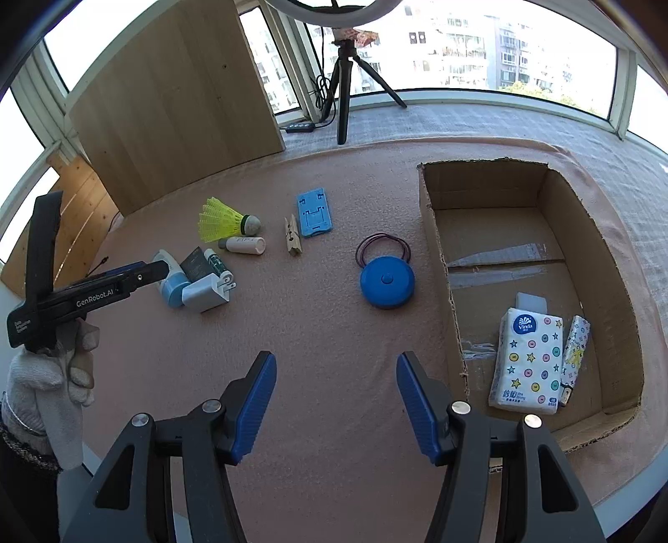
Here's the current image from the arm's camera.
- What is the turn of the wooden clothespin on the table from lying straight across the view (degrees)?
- 80 degrees
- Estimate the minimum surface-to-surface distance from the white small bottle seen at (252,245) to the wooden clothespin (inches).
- 1.2 inches
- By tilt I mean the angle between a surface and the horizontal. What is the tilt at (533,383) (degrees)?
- 2 degrees
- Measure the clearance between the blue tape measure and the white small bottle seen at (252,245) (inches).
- 4.7 inches
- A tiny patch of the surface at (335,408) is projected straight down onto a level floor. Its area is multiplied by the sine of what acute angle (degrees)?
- 90 degrees
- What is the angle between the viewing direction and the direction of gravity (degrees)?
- 36 degrees
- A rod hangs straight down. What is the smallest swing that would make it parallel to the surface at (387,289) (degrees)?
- 84 degrees
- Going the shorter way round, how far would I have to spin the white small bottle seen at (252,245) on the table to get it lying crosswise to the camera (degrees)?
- 15 degrees
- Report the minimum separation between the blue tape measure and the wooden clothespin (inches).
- 2.7 inches
